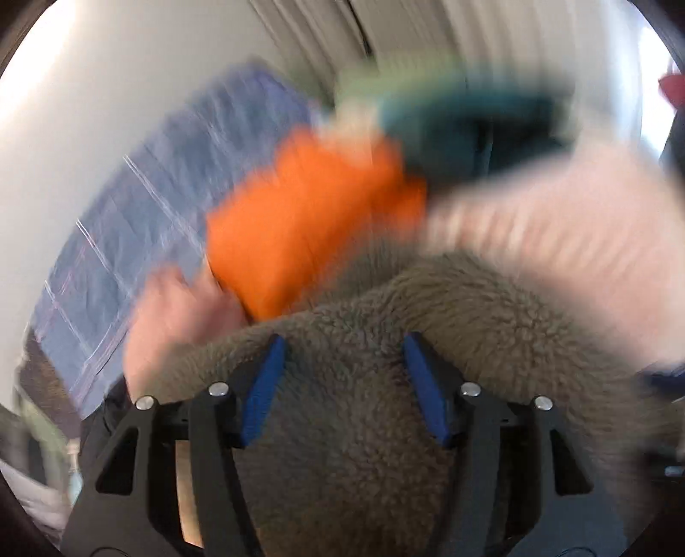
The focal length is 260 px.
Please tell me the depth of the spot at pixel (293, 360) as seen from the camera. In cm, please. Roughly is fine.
11 cm.
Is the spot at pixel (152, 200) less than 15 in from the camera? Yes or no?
No.
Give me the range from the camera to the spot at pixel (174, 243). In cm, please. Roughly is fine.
75 cm.
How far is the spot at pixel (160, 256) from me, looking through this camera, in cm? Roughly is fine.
74 cm.
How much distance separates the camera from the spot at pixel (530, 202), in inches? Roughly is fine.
7 in.
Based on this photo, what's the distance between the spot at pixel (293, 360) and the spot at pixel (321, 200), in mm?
166 mm.
